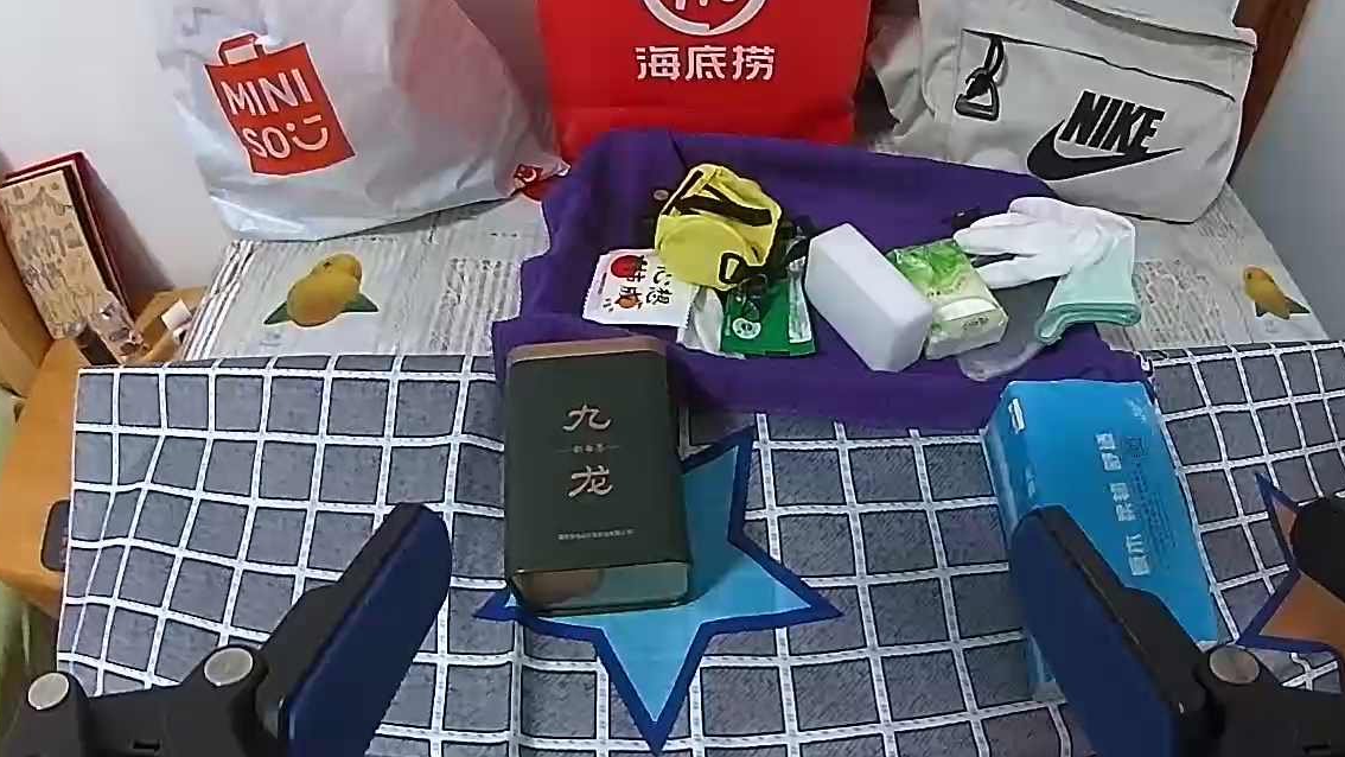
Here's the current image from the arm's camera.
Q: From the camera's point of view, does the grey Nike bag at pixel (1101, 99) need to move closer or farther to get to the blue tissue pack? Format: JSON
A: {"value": "closer"}
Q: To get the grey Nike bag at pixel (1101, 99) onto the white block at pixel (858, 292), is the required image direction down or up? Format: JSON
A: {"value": "down"}
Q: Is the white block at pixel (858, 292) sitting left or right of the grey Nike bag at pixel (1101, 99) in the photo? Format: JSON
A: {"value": "left"}
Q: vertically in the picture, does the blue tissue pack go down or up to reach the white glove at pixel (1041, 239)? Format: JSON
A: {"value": "up"}
